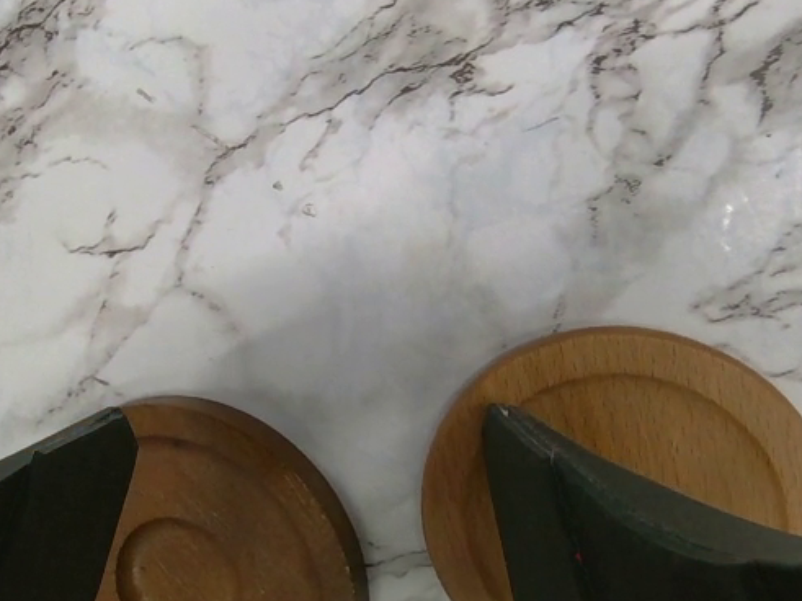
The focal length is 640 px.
Pushing the dark brown coaster at (218, 577) from its right side in the image, would it travel toward the edge or the middle of the photo?
the edge
In which direction, right or left, would the dark brown coaster at (218, 577) travel across the frame if it were brought toward the middle?
right
Would tapping the tan coaster at (634, 431) from the left move it closer to the middle of the image?
no
Is the tan coaster at (634, 431) farther from the left or right edge of the photo?
left
